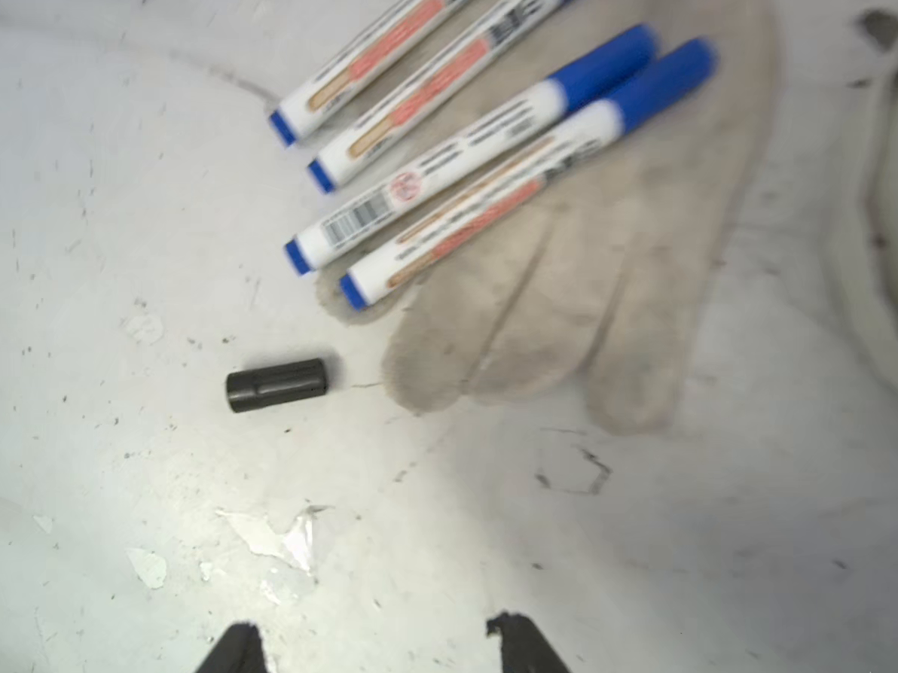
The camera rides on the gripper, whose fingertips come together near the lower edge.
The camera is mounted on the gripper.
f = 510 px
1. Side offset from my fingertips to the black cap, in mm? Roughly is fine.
32 millimeters left.
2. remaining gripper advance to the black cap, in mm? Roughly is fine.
Around 91 millimeters.
